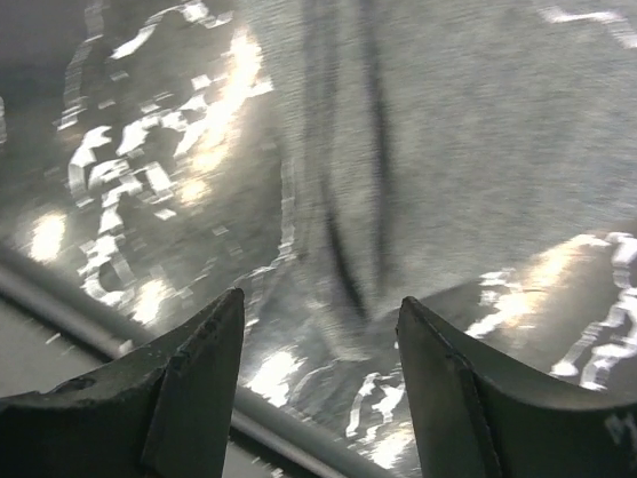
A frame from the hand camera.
### Farther one, point (602, 97) or point (432, 285)?
It's point (432, 285).

### From where this photo was taken, how far away is point (319, 143) in centimeters?
Looks like 17.3 cm.

### Estimate how far point (581, 39) lies from point (602, 97) in the physical scene. In centimeters, please.
I'd say 1.9 cm.

### Need depth of point (634, 265) from the camera. In centimeters, please.
Roughly 17.0 cm.

